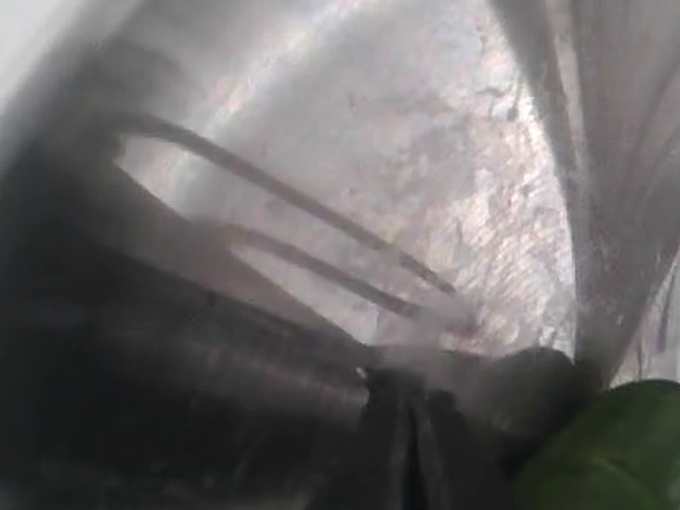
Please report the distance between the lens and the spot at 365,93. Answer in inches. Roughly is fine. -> 4 inches.
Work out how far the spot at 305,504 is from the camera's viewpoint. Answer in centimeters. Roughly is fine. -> 11 centimeters.
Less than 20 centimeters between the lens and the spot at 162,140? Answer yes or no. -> Yes.
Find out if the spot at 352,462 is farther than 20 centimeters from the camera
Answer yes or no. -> No.
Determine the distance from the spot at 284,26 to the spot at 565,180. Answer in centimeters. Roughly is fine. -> 6 centimeters.
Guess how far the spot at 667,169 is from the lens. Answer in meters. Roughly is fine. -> 0.15 meters.
